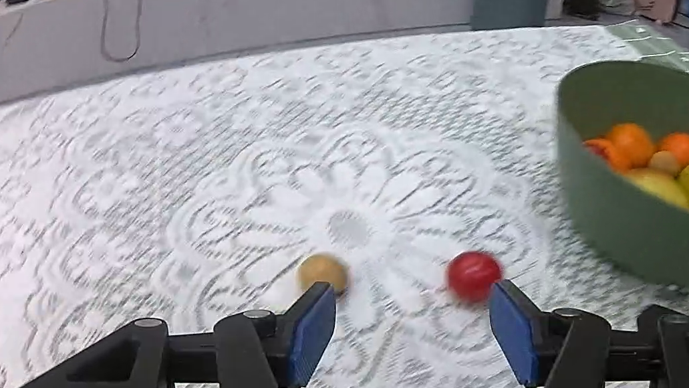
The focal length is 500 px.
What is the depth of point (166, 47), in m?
1.404
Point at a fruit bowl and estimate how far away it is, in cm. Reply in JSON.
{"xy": [651, 238], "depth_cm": 24.5}
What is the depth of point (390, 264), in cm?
29.7
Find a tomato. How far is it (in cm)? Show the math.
Location: (474, 271)
Opposite edges: (457, 295), (488, 253)
Size in the image = sqrt((488 - 457)^2 + (295 - 253)^2) = 52 px
True size ≈ 2.9 cm
Distance from the camera = focal length * true size / size in the image = 500 * 2.9 / 52 = 27.9 cm
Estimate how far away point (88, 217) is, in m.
0.313
